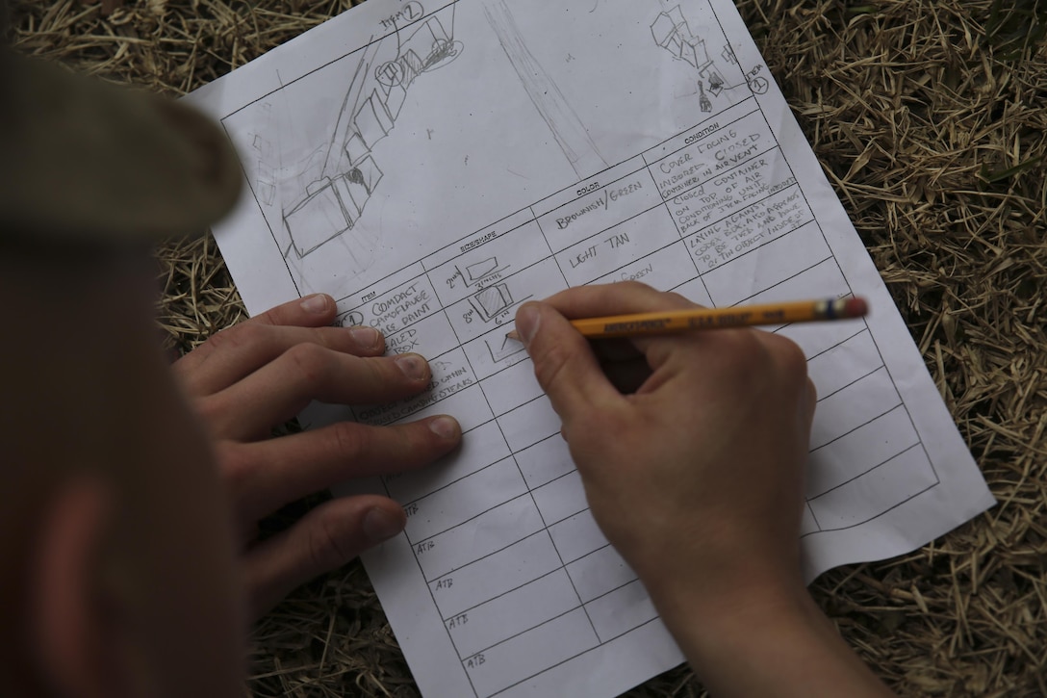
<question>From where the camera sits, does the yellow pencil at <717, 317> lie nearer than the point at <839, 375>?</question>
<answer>yes</answer>
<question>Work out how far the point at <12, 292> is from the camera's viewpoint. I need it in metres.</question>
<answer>0.280 metres</answer>
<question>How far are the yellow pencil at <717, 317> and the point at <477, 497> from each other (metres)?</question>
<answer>0.140 metres</answer>
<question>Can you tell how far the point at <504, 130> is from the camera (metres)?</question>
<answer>0.484 metres</answer>
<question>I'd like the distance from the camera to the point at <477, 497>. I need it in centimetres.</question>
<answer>47.1 centimetres</answer>
